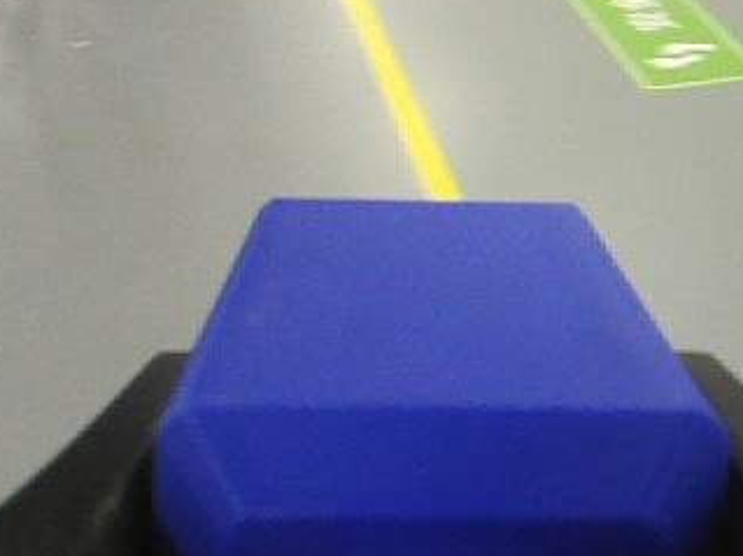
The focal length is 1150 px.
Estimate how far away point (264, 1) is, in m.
2.58
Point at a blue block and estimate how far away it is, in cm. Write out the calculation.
Position in the image: (439, 436)
Edge pixels: (156, 471), (728, 437)
Span in the image = sqrt((728 - 156)^2 + (471 - 437)^2) = 573 px
Real span ≈ 4.8 cm
Depth = focal length * real span / span in the image = 1150 * 4.8 / 573 = 9.6 cm
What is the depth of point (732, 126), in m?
2.11
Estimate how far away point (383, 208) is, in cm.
15.4
